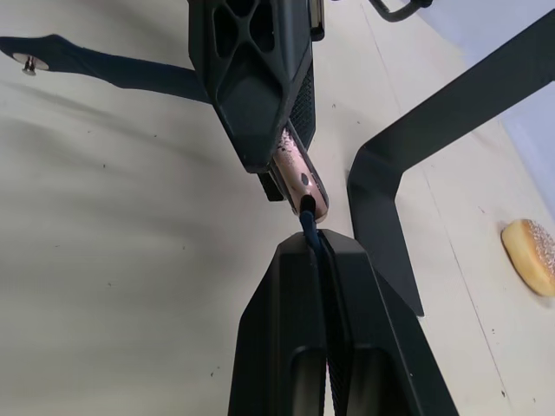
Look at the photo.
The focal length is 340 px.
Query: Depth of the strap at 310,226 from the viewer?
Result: 8.7 cm
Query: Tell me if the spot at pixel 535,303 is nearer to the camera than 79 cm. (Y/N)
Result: Y
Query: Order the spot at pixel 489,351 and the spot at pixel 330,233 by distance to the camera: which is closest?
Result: The spot at pixel 330,233
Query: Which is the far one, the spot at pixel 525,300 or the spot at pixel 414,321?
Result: The spot at pixel 525,300
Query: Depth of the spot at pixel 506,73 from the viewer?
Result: 19.3 cm
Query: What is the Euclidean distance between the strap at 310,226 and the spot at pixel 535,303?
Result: 40.1 cm
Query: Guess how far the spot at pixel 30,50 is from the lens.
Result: 10.4 cm
